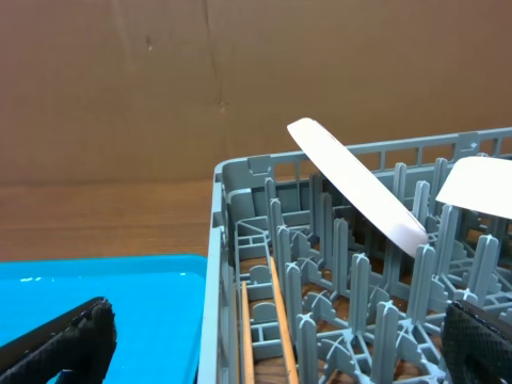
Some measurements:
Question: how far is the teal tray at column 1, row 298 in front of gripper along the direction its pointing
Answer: About 223 millimetres, forward only.

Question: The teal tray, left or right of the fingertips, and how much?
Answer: Just about 309 millimetres to the left.

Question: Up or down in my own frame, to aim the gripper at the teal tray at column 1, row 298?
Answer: It's down.

